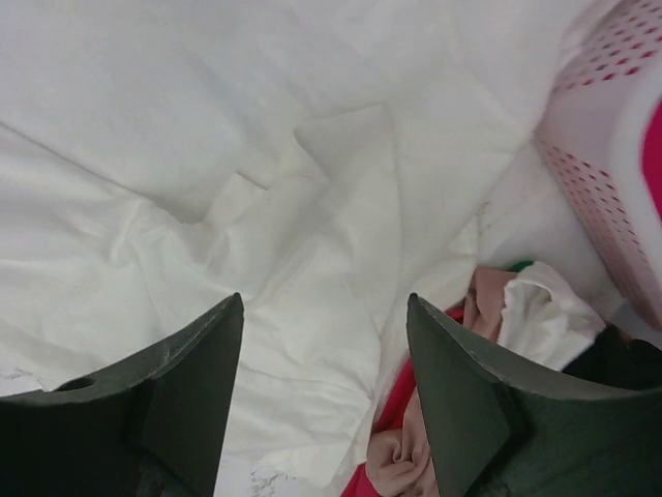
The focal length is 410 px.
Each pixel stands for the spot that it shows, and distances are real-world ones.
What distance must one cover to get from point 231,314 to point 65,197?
0.437 ft

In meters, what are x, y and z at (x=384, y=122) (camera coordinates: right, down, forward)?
(0.033, -0.076, 0.241)

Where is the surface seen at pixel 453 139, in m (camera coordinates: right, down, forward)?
(0.077, -0.068, 0.250)

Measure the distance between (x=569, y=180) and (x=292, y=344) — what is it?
8.65 inches

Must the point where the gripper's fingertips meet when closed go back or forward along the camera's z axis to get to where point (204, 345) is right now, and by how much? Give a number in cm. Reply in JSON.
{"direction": "back", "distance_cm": 4.6}

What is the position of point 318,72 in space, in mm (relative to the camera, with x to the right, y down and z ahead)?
(-6, -97, 221)

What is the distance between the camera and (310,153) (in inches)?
9.23

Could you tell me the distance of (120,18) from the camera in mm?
184

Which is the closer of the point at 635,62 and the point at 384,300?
the point at 635,62

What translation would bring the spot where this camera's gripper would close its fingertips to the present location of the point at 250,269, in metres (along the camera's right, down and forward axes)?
(-0.046, -0.008, 0.100)

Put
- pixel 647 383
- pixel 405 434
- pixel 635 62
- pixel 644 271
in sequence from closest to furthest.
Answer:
1. pixel 635 62
2. pixel 647 383
3. pixel 644 271
4. pixel 405 434

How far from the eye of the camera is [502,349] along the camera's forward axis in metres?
0.095

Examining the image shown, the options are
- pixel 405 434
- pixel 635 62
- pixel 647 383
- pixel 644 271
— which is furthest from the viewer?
pixel 405 434

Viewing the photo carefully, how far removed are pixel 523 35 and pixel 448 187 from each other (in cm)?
10.4

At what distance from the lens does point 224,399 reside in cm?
12.2

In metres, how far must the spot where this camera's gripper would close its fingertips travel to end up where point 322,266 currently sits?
0.110

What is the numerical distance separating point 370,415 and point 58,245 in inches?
9.75

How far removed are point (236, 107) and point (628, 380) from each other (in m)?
0.275

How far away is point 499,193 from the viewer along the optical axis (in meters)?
0.293

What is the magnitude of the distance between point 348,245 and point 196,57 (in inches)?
5.31

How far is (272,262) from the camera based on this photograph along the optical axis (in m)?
0.250

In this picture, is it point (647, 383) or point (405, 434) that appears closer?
point (647, 383)

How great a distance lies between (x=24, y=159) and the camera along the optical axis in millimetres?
192

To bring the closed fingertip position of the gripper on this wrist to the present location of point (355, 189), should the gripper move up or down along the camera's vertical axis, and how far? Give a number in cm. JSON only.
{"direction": "up", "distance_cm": 5.7}

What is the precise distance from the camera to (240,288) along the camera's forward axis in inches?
9.85

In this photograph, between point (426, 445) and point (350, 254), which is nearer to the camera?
point (350, 254)

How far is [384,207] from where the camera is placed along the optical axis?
0.255 m
